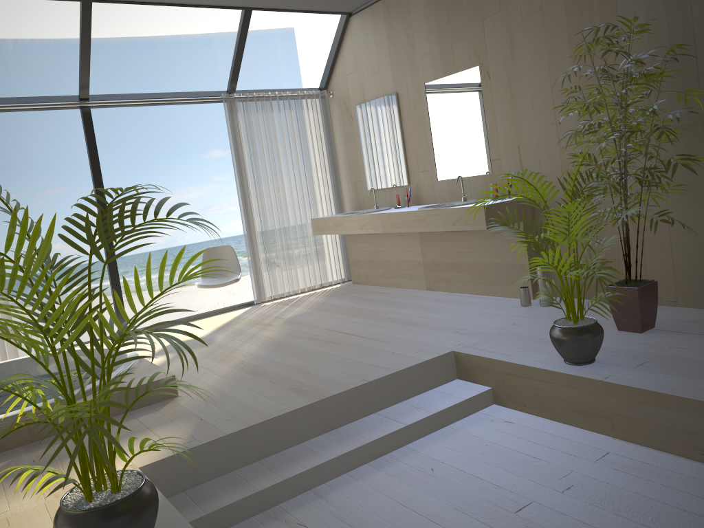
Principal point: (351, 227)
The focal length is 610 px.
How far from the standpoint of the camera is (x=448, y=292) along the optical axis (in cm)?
534

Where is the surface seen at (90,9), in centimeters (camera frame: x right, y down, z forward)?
(-205, -171, 476)

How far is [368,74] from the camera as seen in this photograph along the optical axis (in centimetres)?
601

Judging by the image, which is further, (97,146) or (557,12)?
(97,146)

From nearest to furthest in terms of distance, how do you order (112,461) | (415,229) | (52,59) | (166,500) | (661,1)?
1. (112,461)
2. (166,500)
3. (661,1)
4. (415,229)
5. (52,59)

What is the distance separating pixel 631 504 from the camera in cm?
224

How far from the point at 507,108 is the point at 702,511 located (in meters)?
3.18

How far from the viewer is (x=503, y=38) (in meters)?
4.60

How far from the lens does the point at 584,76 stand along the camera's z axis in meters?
4.11

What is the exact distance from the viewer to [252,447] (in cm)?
284

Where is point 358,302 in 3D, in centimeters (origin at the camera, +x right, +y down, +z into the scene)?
(6, 67, 550)

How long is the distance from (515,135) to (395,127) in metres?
1.41

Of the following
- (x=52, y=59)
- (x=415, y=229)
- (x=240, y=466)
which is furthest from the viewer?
(x=52, y=59)

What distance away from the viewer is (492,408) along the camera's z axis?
10.9 feet

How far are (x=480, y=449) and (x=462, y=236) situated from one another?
246 cm

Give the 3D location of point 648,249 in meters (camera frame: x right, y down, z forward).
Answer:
(1.91, 0.14, 3.92)

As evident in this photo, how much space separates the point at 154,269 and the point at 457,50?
40.3 ft

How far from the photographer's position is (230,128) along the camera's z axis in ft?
19.4

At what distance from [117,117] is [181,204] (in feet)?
46.8

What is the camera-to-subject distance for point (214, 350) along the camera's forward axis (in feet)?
14.5

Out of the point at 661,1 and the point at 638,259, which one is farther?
the point at 638,259

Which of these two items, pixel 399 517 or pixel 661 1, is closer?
pixel 399 517

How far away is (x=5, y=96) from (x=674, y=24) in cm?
1441
